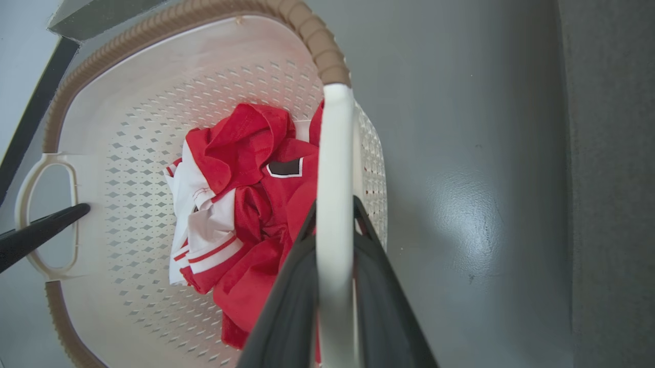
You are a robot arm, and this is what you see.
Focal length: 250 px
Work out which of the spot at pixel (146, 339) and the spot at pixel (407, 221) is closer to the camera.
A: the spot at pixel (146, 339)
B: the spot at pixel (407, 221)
A
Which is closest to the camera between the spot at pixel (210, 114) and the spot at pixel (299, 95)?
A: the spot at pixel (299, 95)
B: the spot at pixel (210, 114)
A
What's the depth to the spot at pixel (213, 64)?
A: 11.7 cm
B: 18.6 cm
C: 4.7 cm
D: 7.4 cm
B
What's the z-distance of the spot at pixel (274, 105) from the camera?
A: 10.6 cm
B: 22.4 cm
B
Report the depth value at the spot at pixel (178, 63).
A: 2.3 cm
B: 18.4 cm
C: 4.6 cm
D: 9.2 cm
B
